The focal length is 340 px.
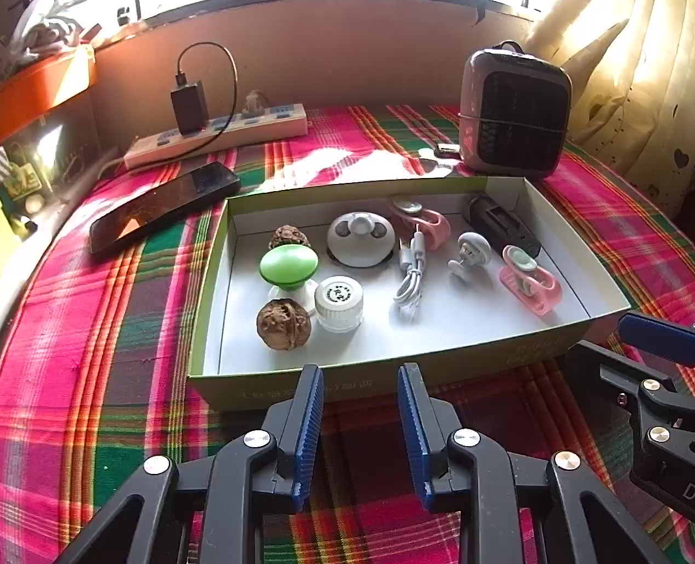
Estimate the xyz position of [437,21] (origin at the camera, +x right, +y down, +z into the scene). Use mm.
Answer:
(148, -442, 427)

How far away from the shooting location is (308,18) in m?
0.41

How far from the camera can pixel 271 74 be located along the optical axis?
0.47m

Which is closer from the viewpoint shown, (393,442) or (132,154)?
(393,442)

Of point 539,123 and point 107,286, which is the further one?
point 539,123

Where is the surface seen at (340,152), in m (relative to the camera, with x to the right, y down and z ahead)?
(-0.009, -0.145, 0.358)

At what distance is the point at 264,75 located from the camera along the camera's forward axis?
0.47 meters

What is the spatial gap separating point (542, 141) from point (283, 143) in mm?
295

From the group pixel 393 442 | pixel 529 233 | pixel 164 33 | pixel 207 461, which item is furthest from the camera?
pixel 164 33

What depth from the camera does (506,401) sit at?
155 millimetres

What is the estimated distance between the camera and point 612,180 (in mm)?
347

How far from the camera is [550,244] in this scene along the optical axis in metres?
0.23

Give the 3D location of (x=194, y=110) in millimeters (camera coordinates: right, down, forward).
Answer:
(-200, -224, 365)

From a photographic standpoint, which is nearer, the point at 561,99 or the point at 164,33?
the point at 561,99

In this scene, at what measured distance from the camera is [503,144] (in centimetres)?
28.9

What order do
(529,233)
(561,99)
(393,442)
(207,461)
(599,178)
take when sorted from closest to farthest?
(207,461) → (393,442) → (529,233) → (561,99) → (599,178)

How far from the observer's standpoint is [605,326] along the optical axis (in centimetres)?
15.3

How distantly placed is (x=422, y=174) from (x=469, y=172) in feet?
0.17

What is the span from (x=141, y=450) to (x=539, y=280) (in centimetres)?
25.4

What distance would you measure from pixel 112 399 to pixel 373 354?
159mm

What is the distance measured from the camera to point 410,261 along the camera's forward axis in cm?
21.7

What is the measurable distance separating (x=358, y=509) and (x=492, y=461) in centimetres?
8.6

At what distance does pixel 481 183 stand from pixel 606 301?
0.13 m
